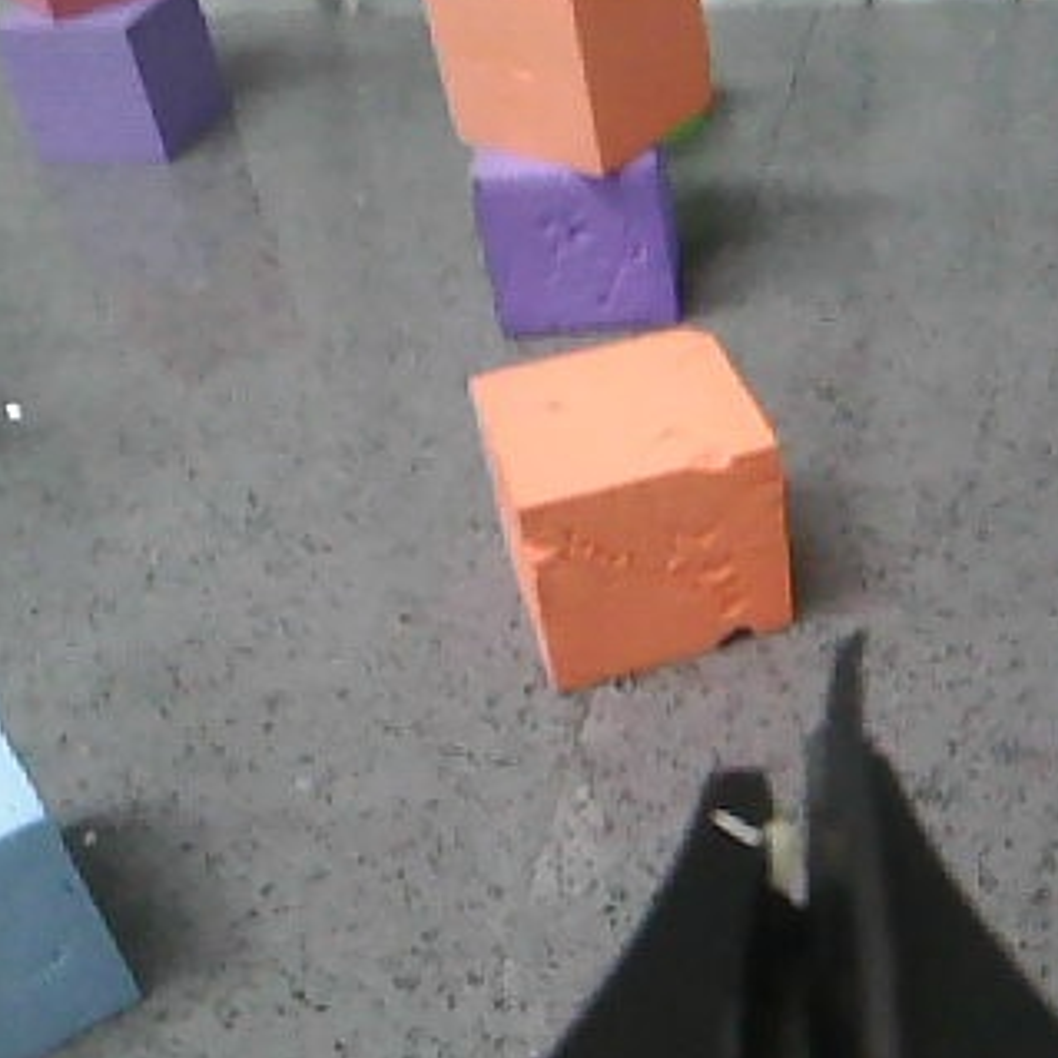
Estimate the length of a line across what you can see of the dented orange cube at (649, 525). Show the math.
Physical size ≈ 8.1 cm
Edge pixels: (605, 346), (683, 658)
Size in the image = √((683 - 605)² + (658 - 346)²) = 322 px
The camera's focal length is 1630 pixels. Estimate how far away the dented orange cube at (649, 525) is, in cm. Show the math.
Distance = focal length · physical size / size in the image = 1630 · 8.1 / 322 = 41.0 cm
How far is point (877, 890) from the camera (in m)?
0.09
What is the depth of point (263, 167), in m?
0.66
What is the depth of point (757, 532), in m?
0.39
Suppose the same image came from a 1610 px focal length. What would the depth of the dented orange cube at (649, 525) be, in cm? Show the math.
Distance = focal length · physical size / size in the image = 1610 · 8.1 / 322 = 40.5 cm
